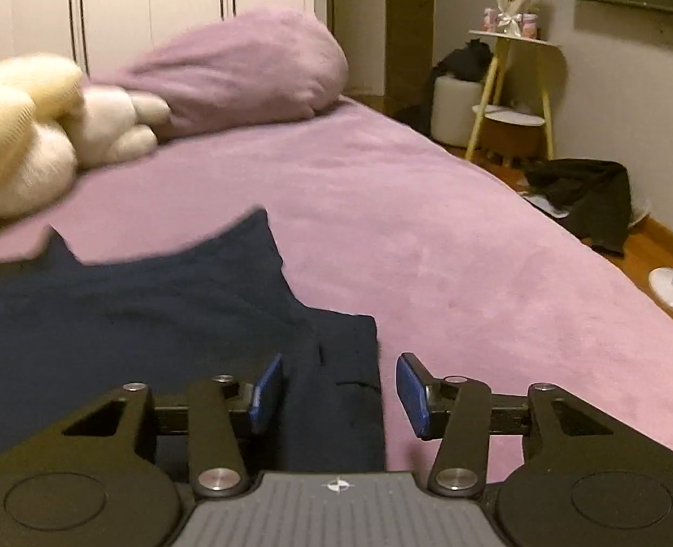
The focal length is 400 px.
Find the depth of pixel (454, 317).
25.3 cm or so.
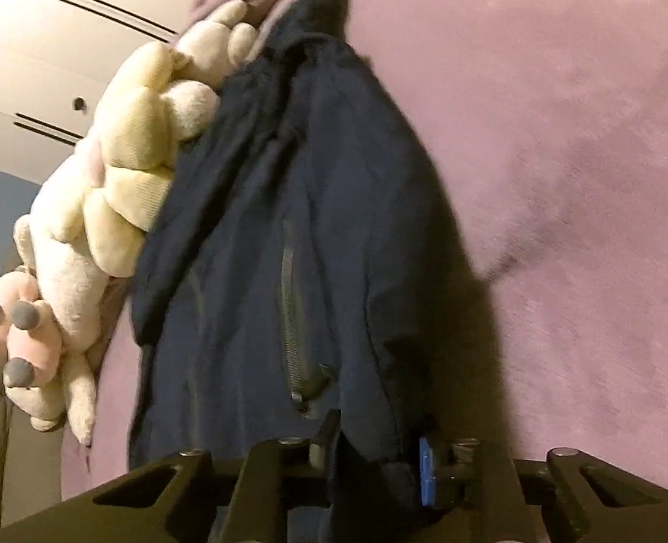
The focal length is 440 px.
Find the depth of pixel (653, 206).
11.1 cm or so.
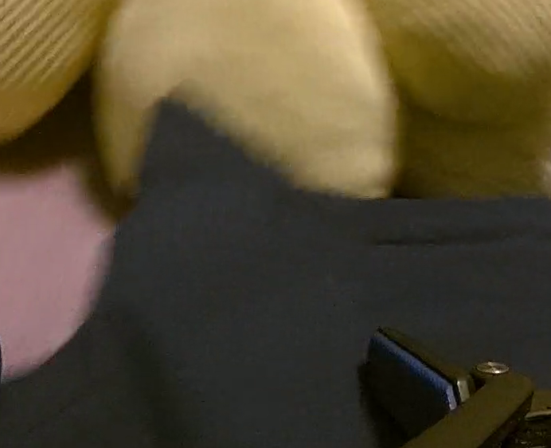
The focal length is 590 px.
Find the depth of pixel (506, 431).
8.9 cm or so.
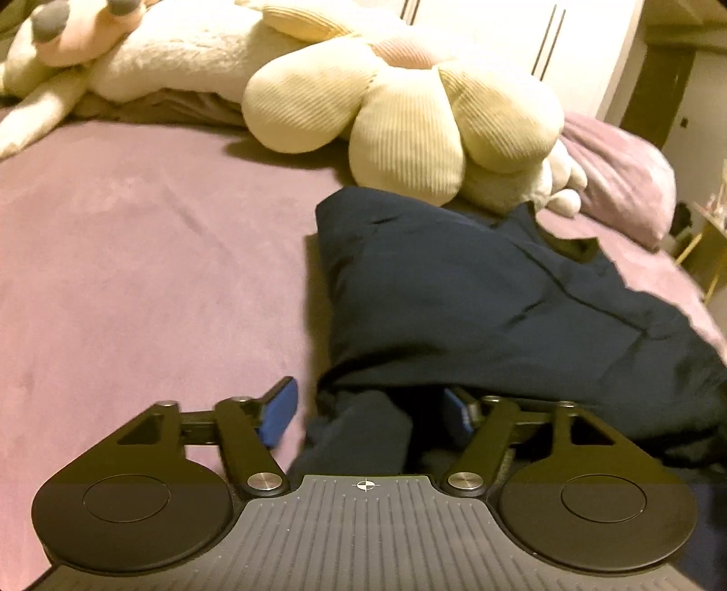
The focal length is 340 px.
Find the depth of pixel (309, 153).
48.6 cm or so.
